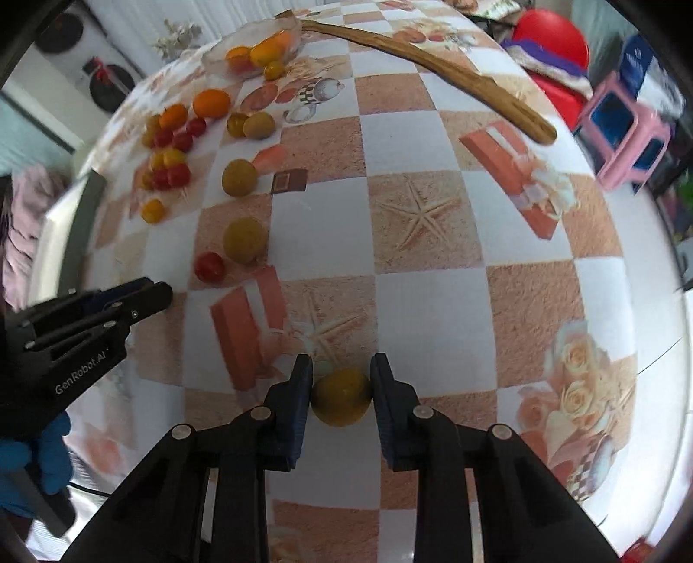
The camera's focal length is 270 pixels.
the brownish-yellow round fruit at (x=244, y=235) aperture needed:
1.1 in
the long wooden stick depth (from camera):
5.7 in
est. distance the brownish-yellow round fruit at (x=244, y=235) to the long wooden stick at (x=480, y=86):
8.6 in
